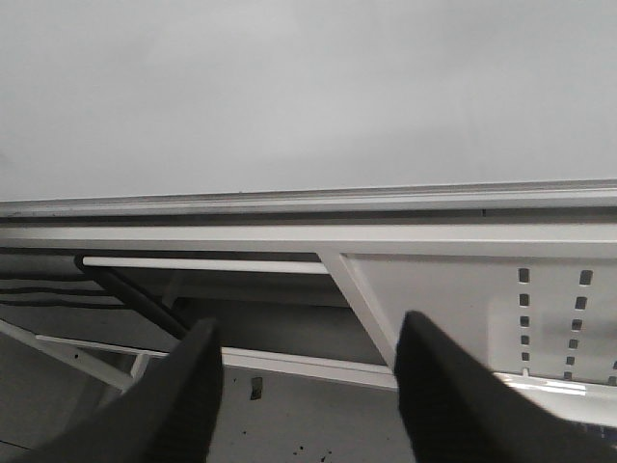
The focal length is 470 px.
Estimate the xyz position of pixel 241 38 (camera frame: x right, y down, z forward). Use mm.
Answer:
(-34, -88, 227)

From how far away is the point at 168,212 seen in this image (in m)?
0.38

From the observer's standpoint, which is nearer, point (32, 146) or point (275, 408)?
point (32, 146)

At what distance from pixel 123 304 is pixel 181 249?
23.4 centimetres

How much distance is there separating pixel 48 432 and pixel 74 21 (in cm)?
122.8

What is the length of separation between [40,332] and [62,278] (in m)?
0.39

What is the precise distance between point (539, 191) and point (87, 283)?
0.52 m

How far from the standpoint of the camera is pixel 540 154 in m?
0.25

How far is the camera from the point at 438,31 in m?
0.20

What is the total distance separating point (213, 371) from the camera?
0.338 ft

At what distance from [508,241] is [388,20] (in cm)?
17.3

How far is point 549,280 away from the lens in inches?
13.98

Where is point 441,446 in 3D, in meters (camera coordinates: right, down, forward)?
(0.023, 0.041, 0.087)

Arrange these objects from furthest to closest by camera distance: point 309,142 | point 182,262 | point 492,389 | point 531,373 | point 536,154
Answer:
1. point 531,373
2. point 182,262
3. point 309,142
4. point 536,154
5. point 492,389

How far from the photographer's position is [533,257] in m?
0.32

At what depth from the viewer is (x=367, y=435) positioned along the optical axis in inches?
41.65

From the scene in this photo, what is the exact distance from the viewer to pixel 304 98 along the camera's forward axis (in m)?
0.25

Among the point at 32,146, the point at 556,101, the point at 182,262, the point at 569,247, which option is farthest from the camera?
the point at 182,262

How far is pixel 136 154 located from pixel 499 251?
256 millimetres

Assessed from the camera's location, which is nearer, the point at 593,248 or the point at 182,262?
the point at 593,248

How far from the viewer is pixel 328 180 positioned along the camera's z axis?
30.3cm

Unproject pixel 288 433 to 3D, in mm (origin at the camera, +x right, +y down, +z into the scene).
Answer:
(-56, 503, 1127)

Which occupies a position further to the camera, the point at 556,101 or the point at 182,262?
the point at 182,262
